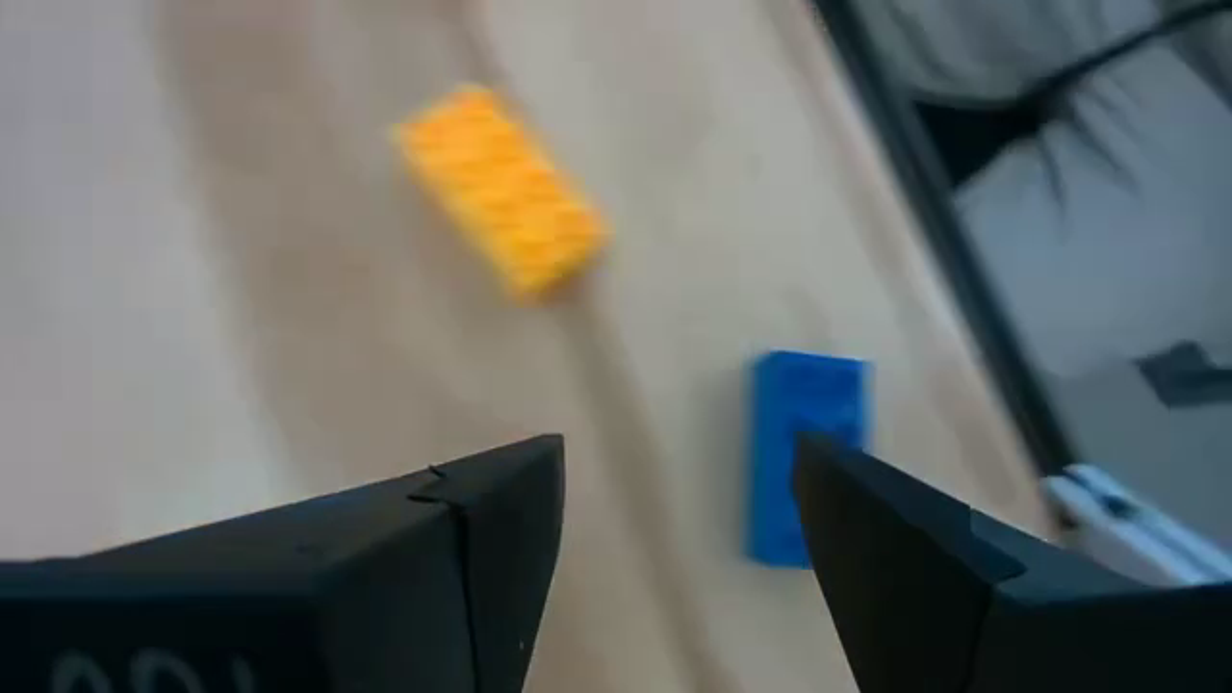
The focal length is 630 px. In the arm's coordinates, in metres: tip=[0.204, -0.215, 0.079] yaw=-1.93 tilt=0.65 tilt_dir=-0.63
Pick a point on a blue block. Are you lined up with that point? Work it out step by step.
Blue block: pixel (805, 385)
Spot straight below the gripper: (594, 492)
Offset right in the image ≈ 0.064 m
Offset up in the image ≈ 0.032 m
Image right, in the arm's axes = (cos(yaw), sin(yaw)) = (cos(-1.93), sin(-1.93)) = (-0.352, -0.936)
Image up, in the arm's axes = (-sin(yaw), cos(yaw)) = (0.936, -0.352)
Move = offset right × image right + offset up × image up = 0.064 × (-0.352, -0.936) + 0.032 × (0.936, -0.352) = (0.007, -0.071) m
Target = tip + move = (0.204, -0.215) + (0.007, -0.071) = (0.211, -0.286) m
Length of the move = √(0.007² + (-0.071)²) = 0.071 m
Lined up (within 0.02 m)? 0.071 ≥ 0.02, so no
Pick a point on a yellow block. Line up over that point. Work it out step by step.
Yellow block: pixel (486, 170)
Spot straight below the gripper: (594, 492)
Offset right in the image ≈ -0.040 m
Offset up in the image ≈ 0.100 m
Image right, in the arm's axes = (cos(yaw), sin(yaw)) = (cos(-1.93), sin(-1.93)) = (-0.352, -0.936)
Image up, in the arm's axes = (-sin(yaw), cos(yaw)) = (0.936, -0.352)
Move = offset right × image right + offset up × image up = -0.040 × (-0.352, -0.936) + 0.100 × (0.936, -0.352) = (0.108, 0.002) m
Target = tip + move = (0.204, -0.215) + (0.108, 0.002) = (0.312, -0.213) m
Length of the move = √(0.108² + 0.002²) = 0.108 m
Lined up to begin with (within 0.02 m)? 0.108 ≥ 0.02, so no
